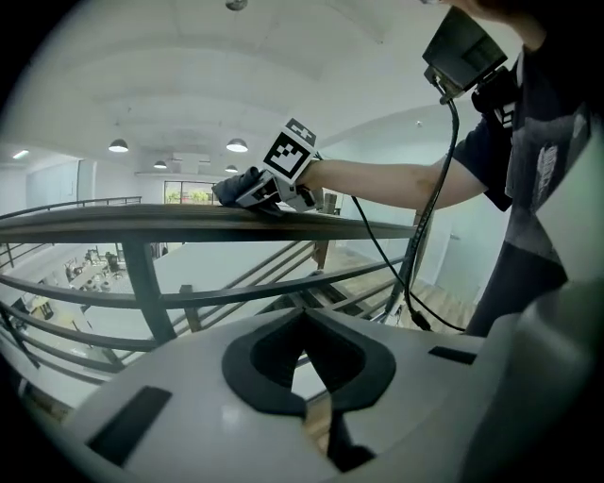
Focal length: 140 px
**What's the distance from my viewpoint to the spot at pixel [300, 208], in meters? No need to be exact.**
0.3 m

**What's the distance from my viewpoint to the spot at pixel [369, 301], in meters? No need to be exact.**
1.7 m

**What's the distance from my viewpoint to the spot at pixel [236, 278], in meters? No need to be exact.**
1.8 m

**What's the distance from my viewpoint to the spot at pixel [329, 210], in meters? No need to be exact.**
2.2 m

**What's the distance from my viewpoint to the spot at pixel [184, 196], in meters? No need to be exact.**
5.9 m

**What's the distance from my viewpoint to the spot at pixel [297, 233], in meters? No need to be exact.**
0.4 m

